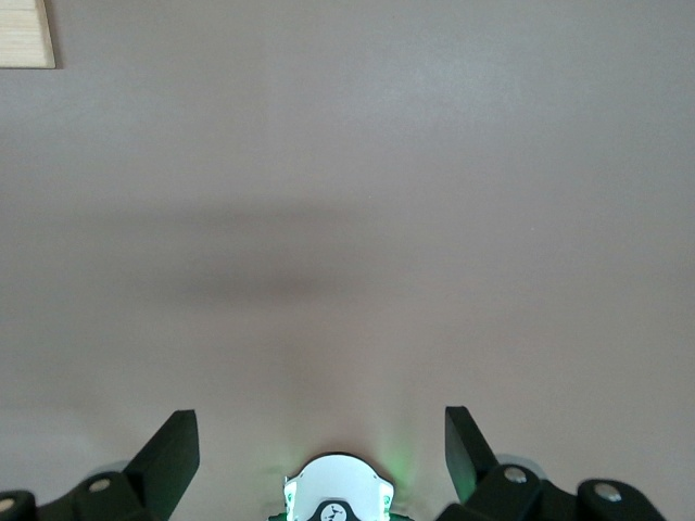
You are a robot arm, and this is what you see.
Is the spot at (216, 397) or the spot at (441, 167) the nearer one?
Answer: spot at (441, 167)
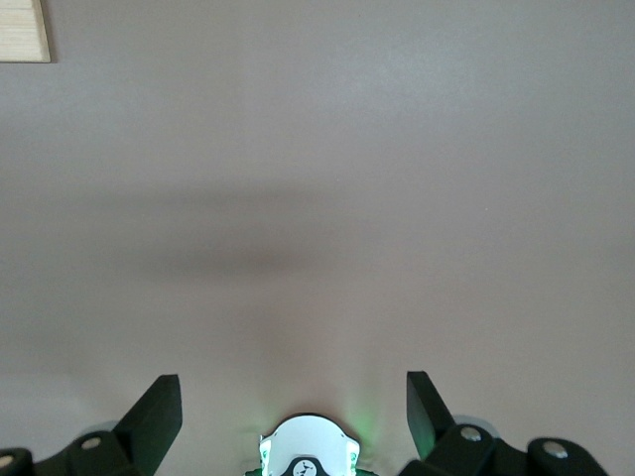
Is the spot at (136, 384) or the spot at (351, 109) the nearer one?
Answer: spot at (351, 109)
